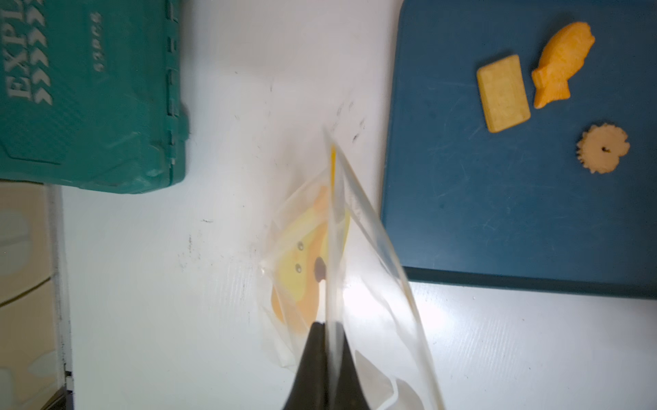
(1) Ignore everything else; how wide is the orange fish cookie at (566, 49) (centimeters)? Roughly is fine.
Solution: Side to side, the width of the orange fish cookie at (566, 49) is about 3 cm.
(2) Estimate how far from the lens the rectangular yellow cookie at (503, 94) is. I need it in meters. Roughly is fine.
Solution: In this image, the depth of the rectangular yellow cookie at (503, 94) is roughly 0.21 m.
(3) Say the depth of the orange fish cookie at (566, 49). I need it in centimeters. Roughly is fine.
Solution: From the viewpoint of this photo, the orange fish cookie at (566, 49) is 20 cm away.
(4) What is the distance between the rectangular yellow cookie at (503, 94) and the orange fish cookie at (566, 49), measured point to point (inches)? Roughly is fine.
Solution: distance from the rectangular yellow cookie at (503, 94) to the orange fish cookie at (566, 49) is roughly 2 in
